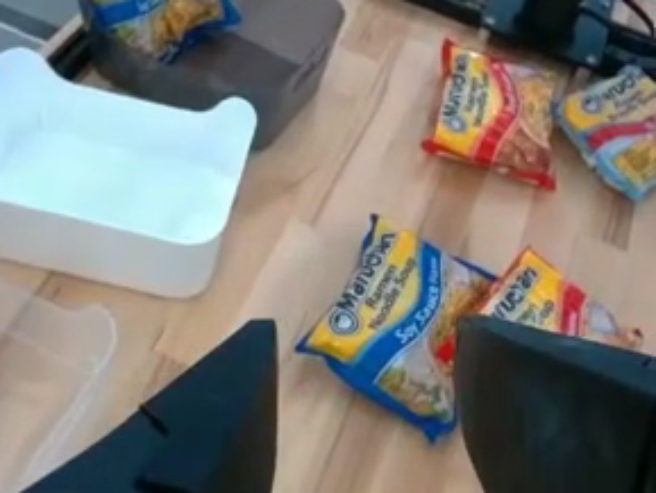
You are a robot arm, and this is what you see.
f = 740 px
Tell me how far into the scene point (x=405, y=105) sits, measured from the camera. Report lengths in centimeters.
It's 69.2 centimeters away.
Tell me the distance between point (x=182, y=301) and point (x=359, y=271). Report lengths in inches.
roughly 5.1 inches
